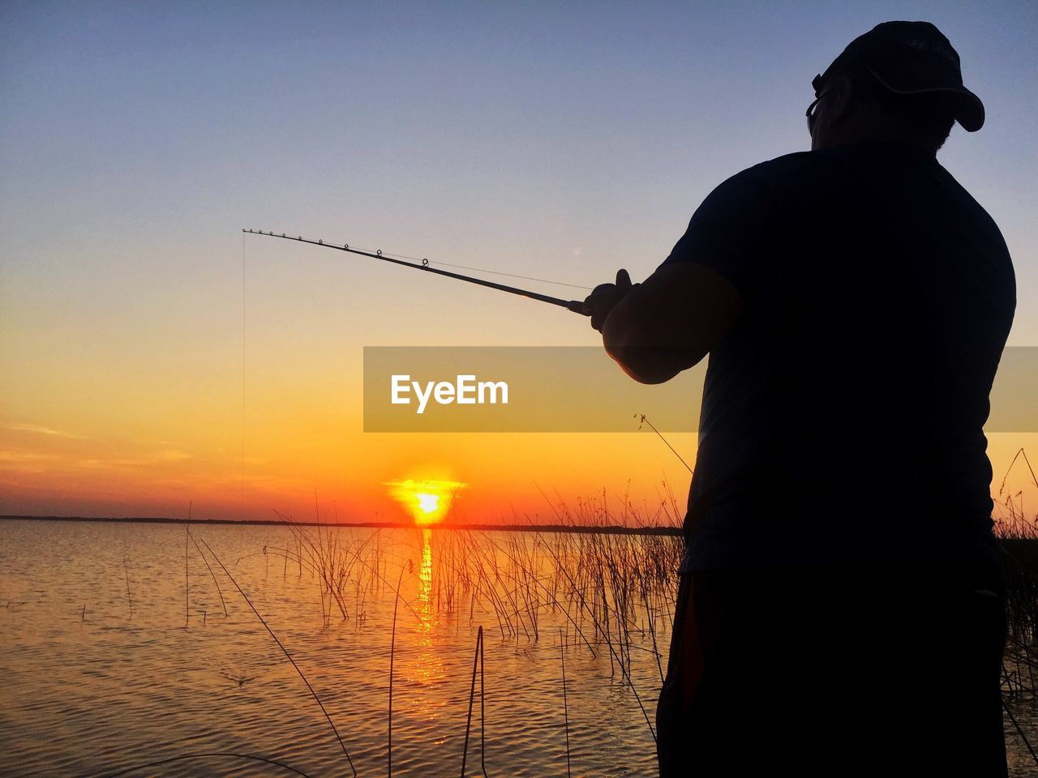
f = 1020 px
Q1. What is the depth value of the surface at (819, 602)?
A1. 1.40 m from the camera.

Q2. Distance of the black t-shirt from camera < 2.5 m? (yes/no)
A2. yes

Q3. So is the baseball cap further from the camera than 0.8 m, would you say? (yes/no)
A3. yes

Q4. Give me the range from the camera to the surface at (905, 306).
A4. Roughly 1.48 m.

